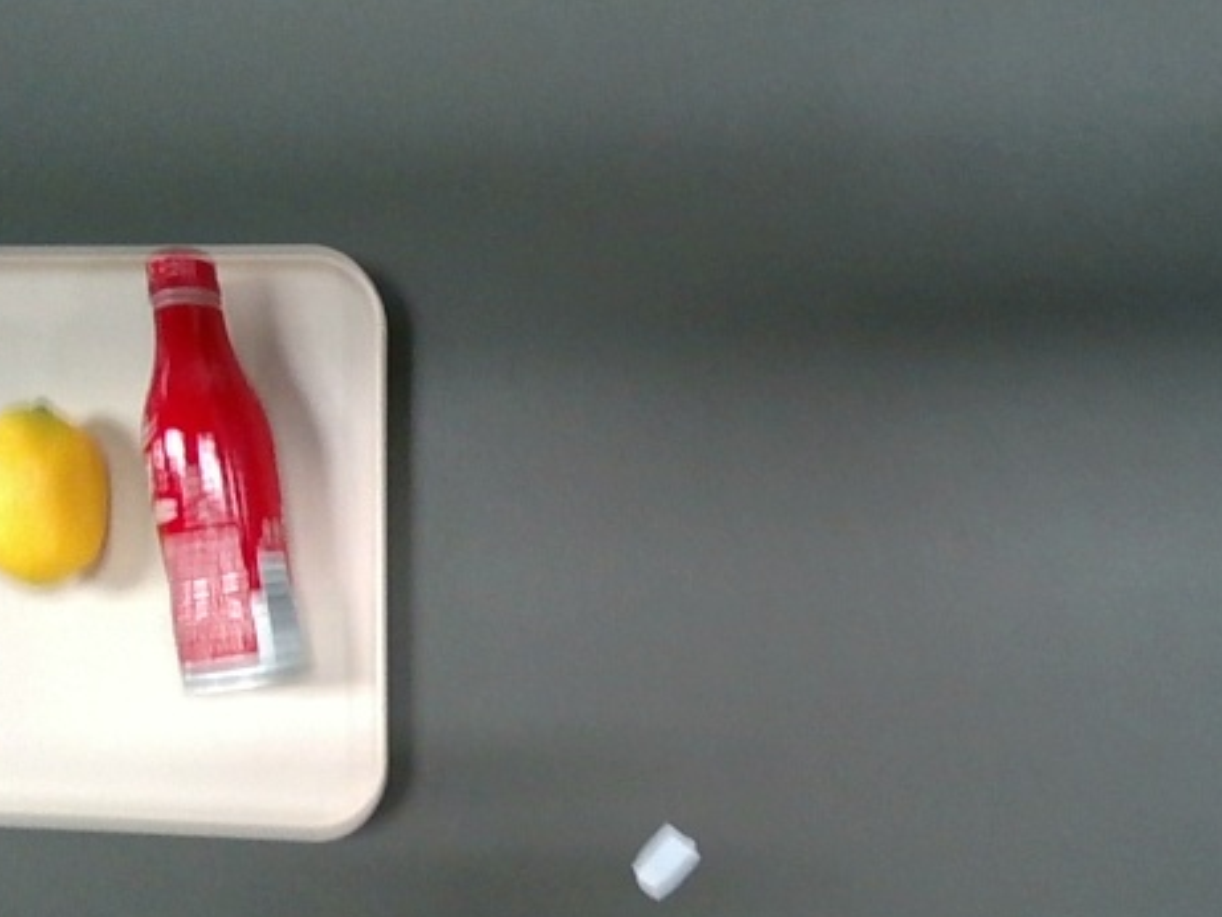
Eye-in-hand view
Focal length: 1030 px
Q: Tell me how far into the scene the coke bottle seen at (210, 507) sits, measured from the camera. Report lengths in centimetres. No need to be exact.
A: 44 centimetres
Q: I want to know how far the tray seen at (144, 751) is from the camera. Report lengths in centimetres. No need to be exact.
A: 48 centimetres
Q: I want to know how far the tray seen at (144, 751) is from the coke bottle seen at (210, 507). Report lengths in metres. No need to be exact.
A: 0.13 metres
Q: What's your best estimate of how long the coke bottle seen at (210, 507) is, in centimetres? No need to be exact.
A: 19 centimetres
